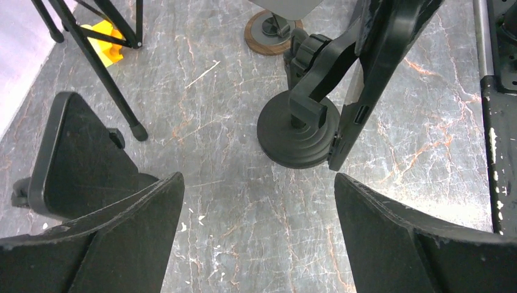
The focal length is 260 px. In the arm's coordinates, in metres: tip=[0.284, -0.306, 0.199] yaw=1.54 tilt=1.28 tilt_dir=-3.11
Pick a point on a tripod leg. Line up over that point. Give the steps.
Tripod leg: pixel (97, 67)
Going straight down, the gripper lands at: (289, 221)
Offset right in the image ≈ -0.211 m
Offset up in the image ≈ 0.170 m
Image right, in the arm's axes = (cos(yaw), sin(yaw)) = (cos(1.54), sin(1.54)) = (0.031, 1.000)
Image up, in the arm's axes = (-sin(yaw), cos(yaw)) = (-1.000, 0.031)
Move = offset right × image right + offset up × image up = -0.211 × (0.031, 1.000) + 0.170 × (-1.000, 0.031) = (-0.177, -0.206) m
Target = tip + move = (0.284, -0.306) + (-0.177, -0.206) = (0.107, -0.512) m
Length of the move = √((-0.177)² + (-0.206)²) = 0.272 m
Lined up already (within 0.02 m)? 0.272 ≥ 0.02, so no
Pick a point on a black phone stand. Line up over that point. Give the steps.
Black phone stand: pixel (317, 61)
Going straight down, the gripper lands at: (289, 221)
Offset right in the image ≈ 0.039 m
Offset up in the image ≈ 0.070 m
Image right, in the arm's axes = (cos(yaw), sin(yaw)) = (cos(1.54), sin(1.54)) = (0.031, 1.000)
Image up, in the arm's axes = (-sin(yaw), cos(yaw)) = (-1.000, 0.031)
Move = offset right × image right + offset up × image up = 0.039 × (0.031, 1.000) + 0.070 × (-1.000, 0.031) = (-0.069, 0.041) m
Target = tip + move = (0.284, -0.306) + (-0.069, 0.041) = (0.215, -0.265) m
Length of the move = √((-0.069)² + 0.041²) = 0.080 m
Lined up already (within 0.02 m)? 0.080 ≥ 0.02, so no
